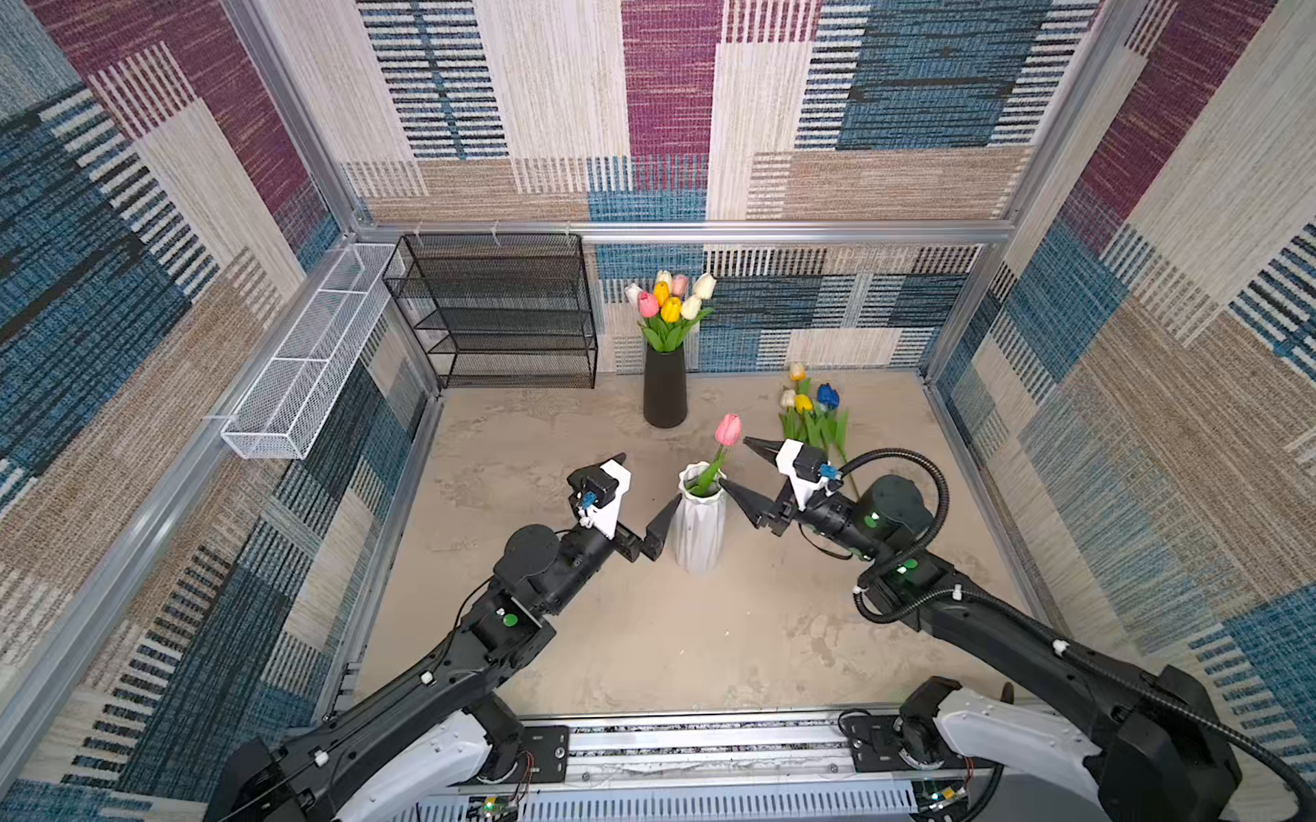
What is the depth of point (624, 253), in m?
1.035
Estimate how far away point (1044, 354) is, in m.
0.915
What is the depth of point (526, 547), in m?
0.535
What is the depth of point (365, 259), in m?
0.946
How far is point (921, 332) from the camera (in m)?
1.210
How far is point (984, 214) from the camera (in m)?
0.989
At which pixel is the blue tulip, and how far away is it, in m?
(827, 395), 1.136 m
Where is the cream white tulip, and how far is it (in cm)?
(705, 283), 93.1 cm
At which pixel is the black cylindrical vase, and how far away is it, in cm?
(665, 395), 112.4 cm
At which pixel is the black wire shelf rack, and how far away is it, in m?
(491, 311), 1.131 m
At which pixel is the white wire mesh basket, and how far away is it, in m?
(354, 294), 0.891 m
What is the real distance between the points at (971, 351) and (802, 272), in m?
0.417
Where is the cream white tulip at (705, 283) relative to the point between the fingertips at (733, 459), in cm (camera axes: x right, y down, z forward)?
-1.7, -29.9, 24.8
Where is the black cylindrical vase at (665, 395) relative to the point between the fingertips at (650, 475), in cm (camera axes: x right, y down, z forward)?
1.9, -13.1, 43.6
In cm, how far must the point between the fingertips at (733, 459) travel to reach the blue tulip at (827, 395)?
53.6
